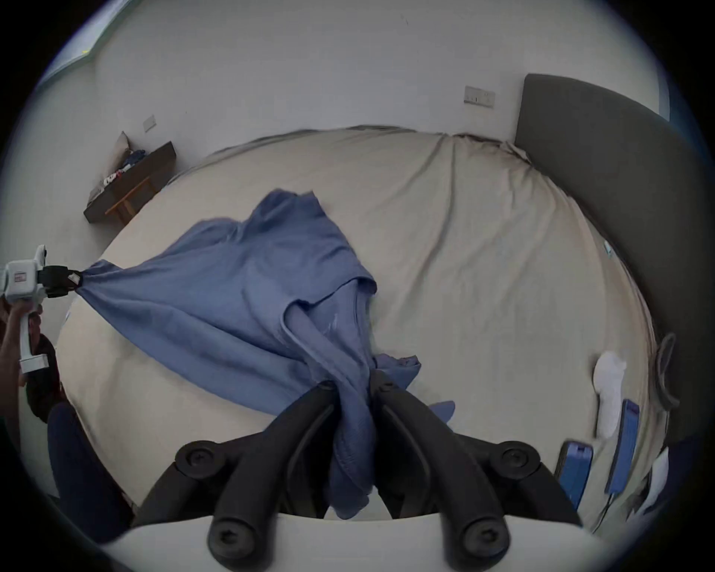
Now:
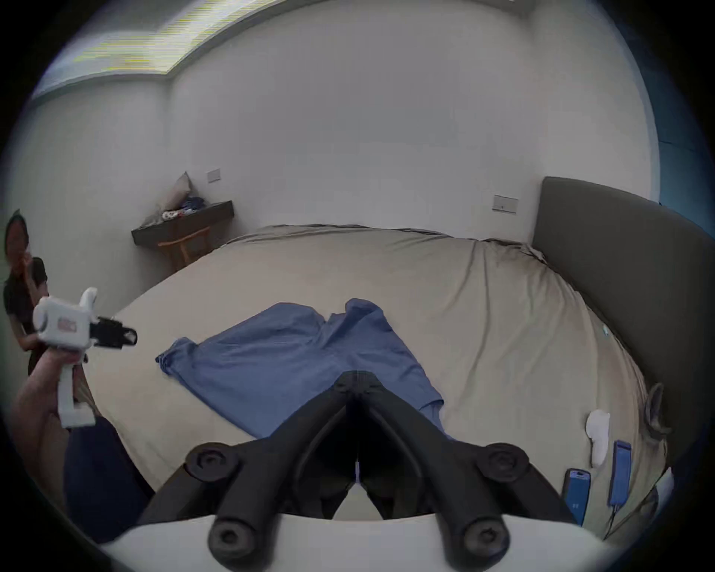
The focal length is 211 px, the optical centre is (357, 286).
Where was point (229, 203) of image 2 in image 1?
[169, 145]
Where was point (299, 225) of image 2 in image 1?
[242, 145]
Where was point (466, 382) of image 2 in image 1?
[412, 290]
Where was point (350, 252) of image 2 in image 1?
[288, 155]
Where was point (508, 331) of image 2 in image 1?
[482, 223]
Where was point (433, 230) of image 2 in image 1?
[393, 125]
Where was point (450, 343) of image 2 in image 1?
[393, 235]
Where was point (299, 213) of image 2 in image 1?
[239, 131]
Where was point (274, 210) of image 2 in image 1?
[214, 136]
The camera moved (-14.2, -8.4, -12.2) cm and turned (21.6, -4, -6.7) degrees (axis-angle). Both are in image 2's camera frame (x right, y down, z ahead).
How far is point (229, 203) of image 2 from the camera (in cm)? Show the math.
In image 1: (169, 145)
Lens distortion: too large to triangulate
Estimated depth ≈ 143.9 cm
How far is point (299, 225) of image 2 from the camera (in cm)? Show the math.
In image 1: (242, 145)
Lens distortion: too large to triangulate
Estimated depth ≈ 144.7 cm
